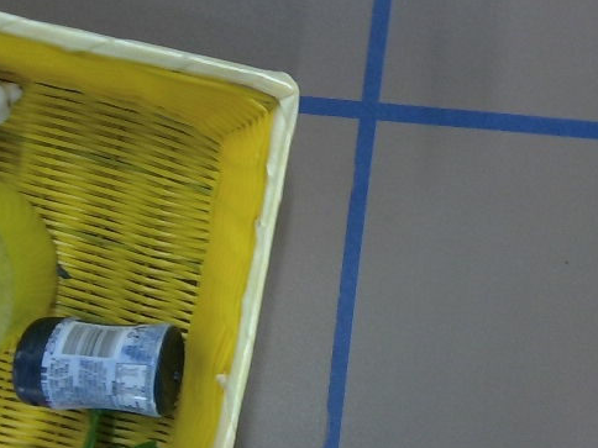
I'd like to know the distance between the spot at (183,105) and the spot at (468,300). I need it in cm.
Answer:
19.7 cm
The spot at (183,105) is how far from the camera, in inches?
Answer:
11.5 in
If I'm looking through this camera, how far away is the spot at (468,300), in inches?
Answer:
13.3 in
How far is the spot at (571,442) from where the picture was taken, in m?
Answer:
0.343 m
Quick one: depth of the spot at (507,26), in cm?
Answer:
32.4 cm
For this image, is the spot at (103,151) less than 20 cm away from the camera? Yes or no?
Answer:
no
